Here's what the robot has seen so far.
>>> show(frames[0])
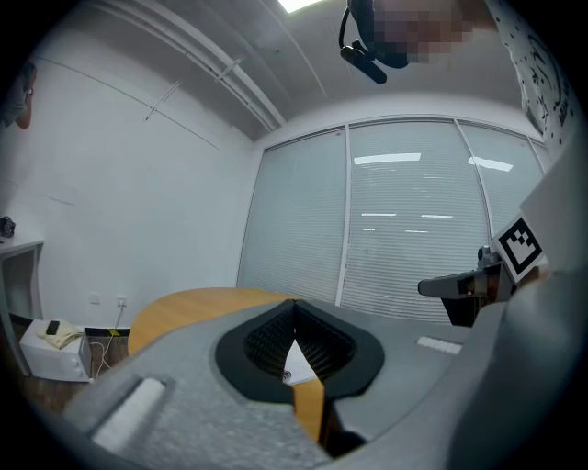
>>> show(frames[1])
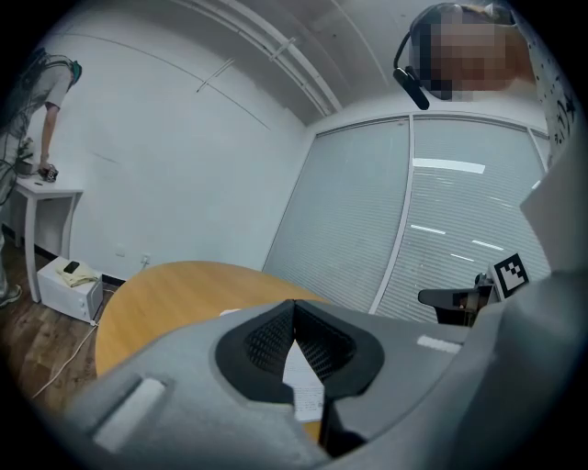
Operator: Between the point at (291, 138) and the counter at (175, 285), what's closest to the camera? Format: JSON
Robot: {"value": "counter at (175, 285)"}
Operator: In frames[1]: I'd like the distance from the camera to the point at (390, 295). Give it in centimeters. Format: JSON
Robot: {"value_cm": 65}
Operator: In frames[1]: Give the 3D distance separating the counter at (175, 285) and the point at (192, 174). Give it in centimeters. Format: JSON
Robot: {"value_cm": 113}
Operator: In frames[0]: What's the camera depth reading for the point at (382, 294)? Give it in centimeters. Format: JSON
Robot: {"value_cm": 74}
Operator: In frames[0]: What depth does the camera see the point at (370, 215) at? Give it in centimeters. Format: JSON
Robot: {"value_cm": 88}
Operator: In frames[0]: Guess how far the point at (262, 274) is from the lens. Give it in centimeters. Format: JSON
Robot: {"value_cm": 128}
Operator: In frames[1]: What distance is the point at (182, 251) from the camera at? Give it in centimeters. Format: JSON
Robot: {"value_cm": 109}
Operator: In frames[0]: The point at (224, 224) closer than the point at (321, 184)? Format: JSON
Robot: {"value": false}
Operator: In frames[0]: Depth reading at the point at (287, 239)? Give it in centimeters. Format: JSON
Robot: {"value_cm": 121}
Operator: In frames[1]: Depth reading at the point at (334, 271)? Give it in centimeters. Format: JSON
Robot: {"value_cm": 95}
